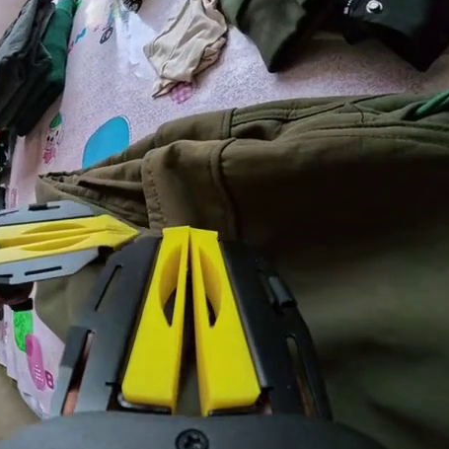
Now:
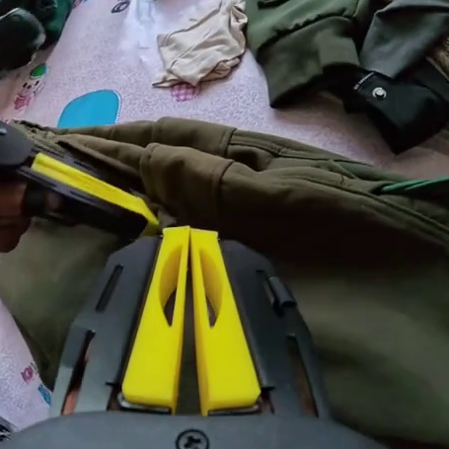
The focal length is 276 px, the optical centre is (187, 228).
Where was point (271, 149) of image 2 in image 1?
[279, 116]
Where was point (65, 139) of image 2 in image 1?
[85, 178]
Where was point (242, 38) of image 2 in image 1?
[219, 16]
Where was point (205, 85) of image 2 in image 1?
[200, 77]
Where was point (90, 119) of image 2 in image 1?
[107, 151]
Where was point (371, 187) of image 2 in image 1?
[402, 113]
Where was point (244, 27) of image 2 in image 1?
[217, 3]
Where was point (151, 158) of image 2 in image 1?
[149, 165]
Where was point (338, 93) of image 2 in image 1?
[334, 27]
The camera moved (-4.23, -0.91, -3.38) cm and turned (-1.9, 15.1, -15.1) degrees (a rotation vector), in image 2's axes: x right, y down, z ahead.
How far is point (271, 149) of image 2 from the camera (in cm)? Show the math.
Same point in image 1: (279, 116)
Lens distortion: too large to triangulate
Depth ≈ 27.0 cm
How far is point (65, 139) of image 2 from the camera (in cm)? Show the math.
Same point in image 1: (85, 178)
Lens distortion: too large to triangulate
Depth ≈ 36.0 cm
